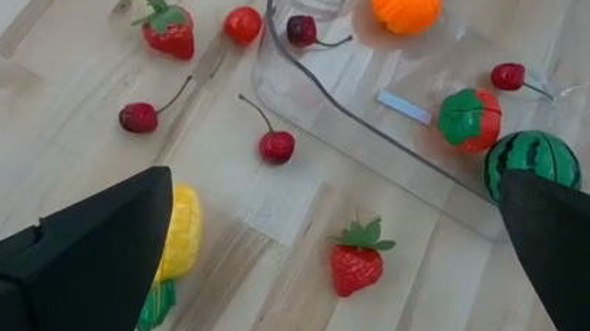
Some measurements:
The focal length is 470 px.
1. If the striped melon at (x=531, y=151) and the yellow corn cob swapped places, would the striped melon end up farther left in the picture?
Yes
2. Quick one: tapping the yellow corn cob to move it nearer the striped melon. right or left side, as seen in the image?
Left
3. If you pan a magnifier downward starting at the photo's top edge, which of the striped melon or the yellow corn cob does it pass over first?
The striped melon
